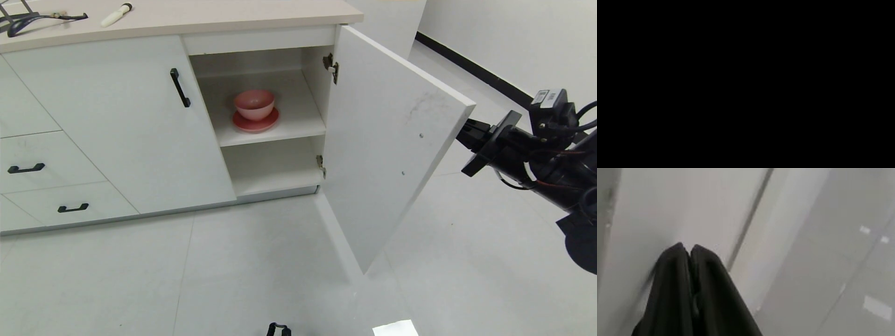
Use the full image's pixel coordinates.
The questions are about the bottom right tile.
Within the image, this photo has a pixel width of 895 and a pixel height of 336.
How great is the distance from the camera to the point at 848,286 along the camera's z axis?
3.429ft

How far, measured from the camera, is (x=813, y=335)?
3.630 ft

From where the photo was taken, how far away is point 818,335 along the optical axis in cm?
110.3

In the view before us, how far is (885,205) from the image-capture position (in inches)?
36.57

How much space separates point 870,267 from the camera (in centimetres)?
100.5

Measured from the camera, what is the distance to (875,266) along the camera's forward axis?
1003mm

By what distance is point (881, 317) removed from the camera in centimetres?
106.3

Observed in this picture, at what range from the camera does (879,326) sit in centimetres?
107.3
